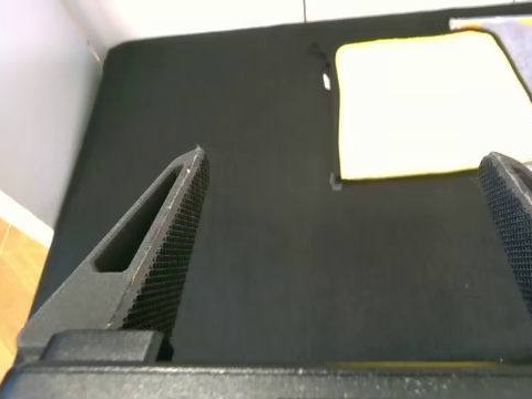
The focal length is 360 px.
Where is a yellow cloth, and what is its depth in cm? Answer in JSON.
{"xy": [437, 109], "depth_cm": 53.1}
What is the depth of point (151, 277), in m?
0.080
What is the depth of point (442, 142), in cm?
49.4
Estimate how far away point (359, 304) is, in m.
0.370
